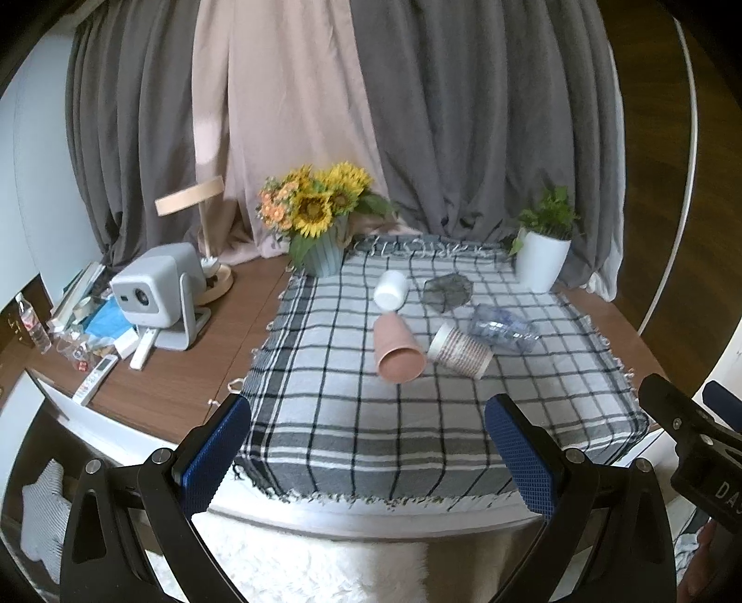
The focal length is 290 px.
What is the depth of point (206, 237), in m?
0.713
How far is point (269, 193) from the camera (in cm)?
52.2
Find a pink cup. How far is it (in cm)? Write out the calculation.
Pixel: (400, 359)
Endpoints: (375, 321), (411, 380)
Size in the image = sqrt((411 - 375)^2 + (380 - 321)^2) = 69 px
Actual size ≈ 11.3 cm
Distance = focal length * actual size / size in the image = 290 * 11.3 / 69 = 47.5 cm
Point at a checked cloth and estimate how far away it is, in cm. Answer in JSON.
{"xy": [333, 430], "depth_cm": 36.8}
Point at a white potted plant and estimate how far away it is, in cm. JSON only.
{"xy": [542, 243], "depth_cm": 55.8}
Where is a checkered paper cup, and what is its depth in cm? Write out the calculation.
Pixel: (457, 350)
Endpoints: (452, 369), (469, 335)
Size in the image = sqrt((469 - 452)^2 + (369 - 335)^2) = 38 px
Actual size ≈ 5.8 cm
Distance = focal length * actual size / size in the image = 290 * 5.8 / 38 = 44.3 cm
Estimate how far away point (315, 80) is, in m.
0.514
